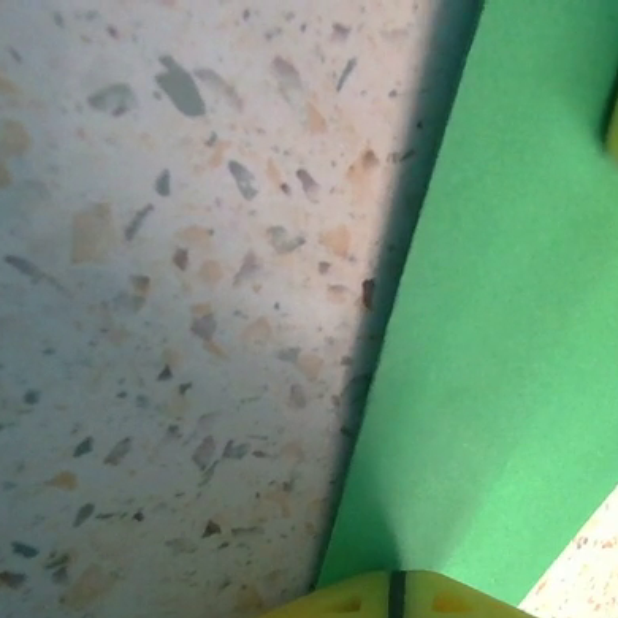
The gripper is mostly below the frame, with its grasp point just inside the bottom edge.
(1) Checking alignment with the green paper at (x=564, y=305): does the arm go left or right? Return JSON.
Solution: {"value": "right"}
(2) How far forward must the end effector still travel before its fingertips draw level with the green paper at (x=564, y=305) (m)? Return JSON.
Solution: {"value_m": 0.025}
